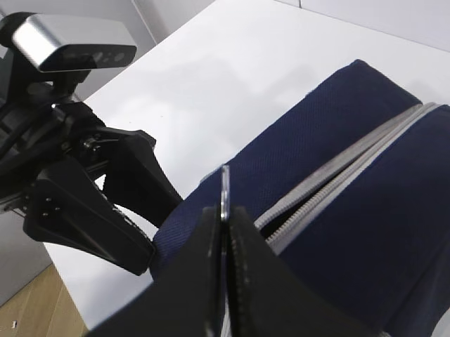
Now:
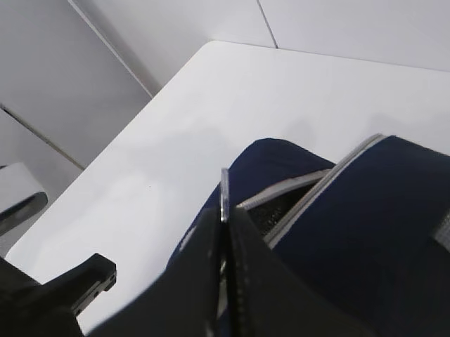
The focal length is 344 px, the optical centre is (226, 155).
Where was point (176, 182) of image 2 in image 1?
[189, 117]
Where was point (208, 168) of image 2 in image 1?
[223, 109]
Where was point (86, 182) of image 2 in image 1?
[96, 104]
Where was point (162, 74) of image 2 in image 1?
[173, 17]
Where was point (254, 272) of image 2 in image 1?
on the gripper
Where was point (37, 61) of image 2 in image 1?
out of view
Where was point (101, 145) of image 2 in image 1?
[99, 78]
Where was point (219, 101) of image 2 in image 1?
[240, 49]
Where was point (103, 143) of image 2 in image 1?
[101, 77]
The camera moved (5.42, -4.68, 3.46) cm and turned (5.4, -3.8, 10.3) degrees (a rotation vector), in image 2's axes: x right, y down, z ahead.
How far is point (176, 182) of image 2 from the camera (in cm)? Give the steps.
Match in image 1: (189, 117)
Lens distortion: small
With the camera's turn undone = (189, 117) rotated by (-5.4, 3.8, -10.3) degrees = (209, 155)
Shift in x = 209 - 176 = 33 px
Pixels from centre = 209 - 226 = -17 px
Depth = (focal length · move right - pixels from centre · move ahead) / shift = (344 · 5.42 - (-17) · 3.46) / 33 = (1864.48 - (-58.82)) / 33 = 1923.3 / 33 = 58.3 cm
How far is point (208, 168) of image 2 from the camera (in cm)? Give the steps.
Match in image 1: (223, 109)
Lens distortion: small
With the camera's turn undone = (223, 109) rotated by (-5.4, 3.8, -10.3) degrees = (240, 141)
Shift in x = 240 - 208 = 32 px
Pixels from centre = 240 - 226 = 14 px
Depth = (focal length · move right - pixels from centre · move ahead) / shift = (344 · 5.42 - 14 · 3.46) / 32 = (1864.48 - 48.44) / 32 = 1816.04 / 32 = 56.8 cm
